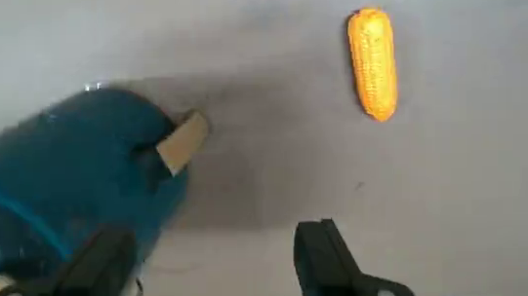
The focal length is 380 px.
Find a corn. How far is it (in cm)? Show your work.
Position in the image: (370, 33)
Edge pixels: (367, 7), (379, 120)
Size in pixels = sqrt((379 - 367)^2 + (120 - 7)^2) = 114 px
Actual size ≈ 13.1 cm
Distance = focal length * actual size / size in pixels = 380 * 13.1 / 114 = 43.7 cm
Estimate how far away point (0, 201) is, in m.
0.29
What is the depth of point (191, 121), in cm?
47.2
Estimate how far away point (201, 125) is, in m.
0.49
